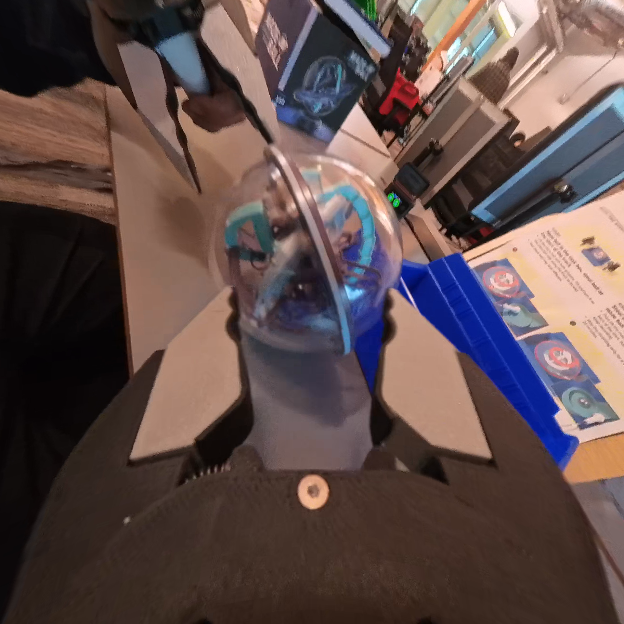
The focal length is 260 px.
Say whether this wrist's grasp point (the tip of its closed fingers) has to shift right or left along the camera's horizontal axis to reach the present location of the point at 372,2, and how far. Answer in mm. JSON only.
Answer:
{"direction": "right", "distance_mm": 181}

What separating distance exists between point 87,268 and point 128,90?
0.276 metres

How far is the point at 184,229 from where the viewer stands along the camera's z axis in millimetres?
270

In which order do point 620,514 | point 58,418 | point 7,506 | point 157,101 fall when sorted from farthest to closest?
1. point 620,514
2. point 58,418
3. point 7,506
4. point 157,101

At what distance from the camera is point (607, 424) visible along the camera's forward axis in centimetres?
32.9

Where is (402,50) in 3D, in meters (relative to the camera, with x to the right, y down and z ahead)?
(0.728, -2.100, 2.105)

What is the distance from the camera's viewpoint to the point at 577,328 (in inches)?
14.22

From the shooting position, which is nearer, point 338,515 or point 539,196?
point 338,515

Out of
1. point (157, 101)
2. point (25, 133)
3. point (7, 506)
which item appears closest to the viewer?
point (157, 101)

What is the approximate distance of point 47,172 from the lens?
99.1 cm

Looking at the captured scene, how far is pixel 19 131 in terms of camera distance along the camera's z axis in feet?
3.307

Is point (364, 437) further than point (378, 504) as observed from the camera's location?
Yes

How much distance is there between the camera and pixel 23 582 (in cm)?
4.2

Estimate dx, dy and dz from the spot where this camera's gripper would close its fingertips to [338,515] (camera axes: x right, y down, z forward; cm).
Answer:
(0.5, 5.0, -10.6)

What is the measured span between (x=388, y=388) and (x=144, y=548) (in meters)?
0.062

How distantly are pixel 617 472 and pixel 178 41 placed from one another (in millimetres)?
624

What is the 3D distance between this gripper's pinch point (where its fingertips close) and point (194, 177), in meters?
0.132

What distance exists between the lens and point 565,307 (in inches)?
14.64

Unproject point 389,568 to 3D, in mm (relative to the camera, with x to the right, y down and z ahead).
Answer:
(12, 40, 41)

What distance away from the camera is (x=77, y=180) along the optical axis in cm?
104.0

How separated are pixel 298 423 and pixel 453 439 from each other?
193 mm

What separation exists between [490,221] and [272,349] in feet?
2.538

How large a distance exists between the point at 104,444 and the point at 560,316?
509 mm

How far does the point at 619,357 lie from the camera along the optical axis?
0.336m

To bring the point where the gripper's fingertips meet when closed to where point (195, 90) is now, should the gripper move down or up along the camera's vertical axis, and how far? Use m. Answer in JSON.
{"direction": "up", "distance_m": 0.175}

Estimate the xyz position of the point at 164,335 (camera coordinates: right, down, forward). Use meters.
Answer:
(-0.118, 0.019, 0.209)

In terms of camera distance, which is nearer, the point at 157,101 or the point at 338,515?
the point at 338,515
